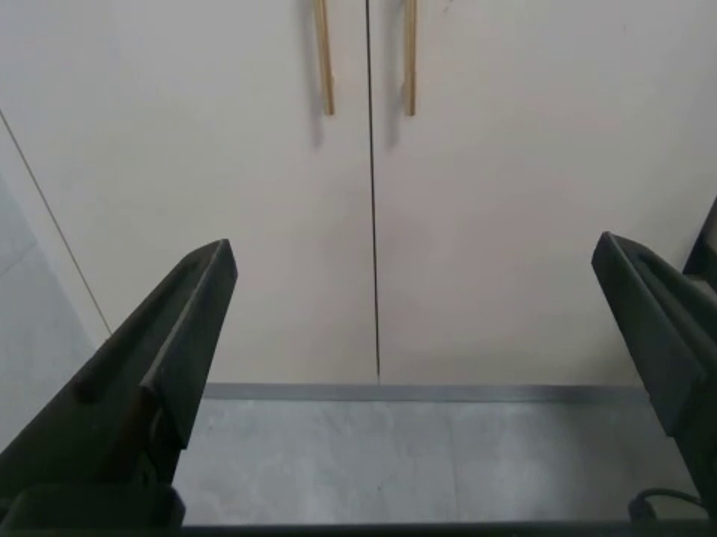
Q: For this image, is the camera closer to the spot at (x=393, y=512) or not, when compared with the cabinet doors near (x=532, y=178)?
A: no
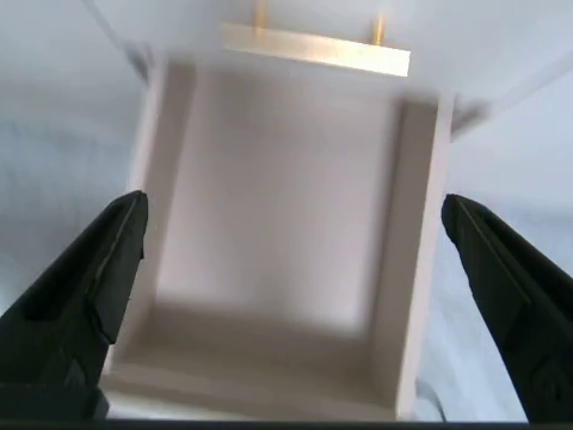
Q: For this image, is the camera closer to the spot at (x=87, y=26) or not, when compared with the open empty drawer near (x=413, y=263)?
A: yes
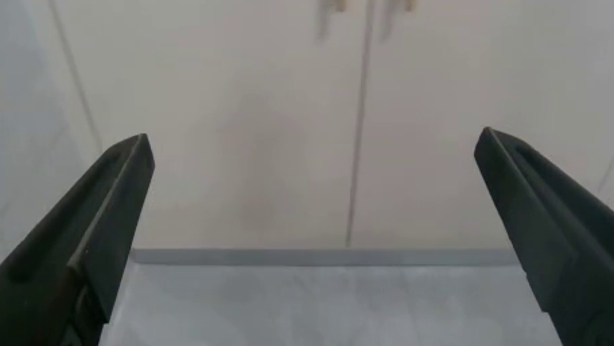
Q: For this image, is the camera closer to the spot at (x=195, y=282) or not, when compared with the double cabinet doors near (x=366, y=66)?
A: no
